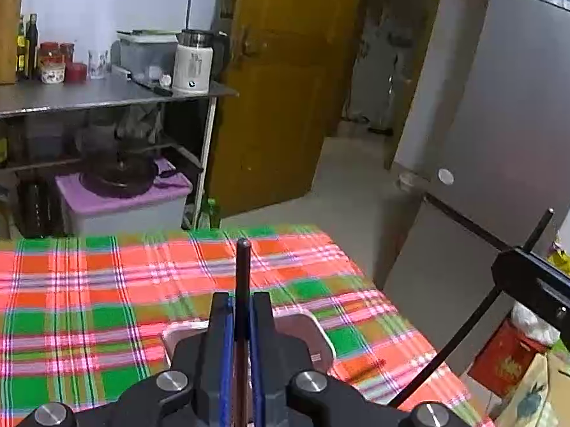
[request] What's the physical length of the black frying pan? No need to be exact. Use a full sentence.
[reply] From one end to the other, the black frying pan is roughly 372 millimeters.
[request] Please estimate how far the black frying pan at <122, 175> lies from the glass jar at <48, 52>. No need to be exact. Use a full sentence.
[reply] distance from the black frying pan at <122, 175> to the glass jar at <48, 52> is roughly 602 millimeters
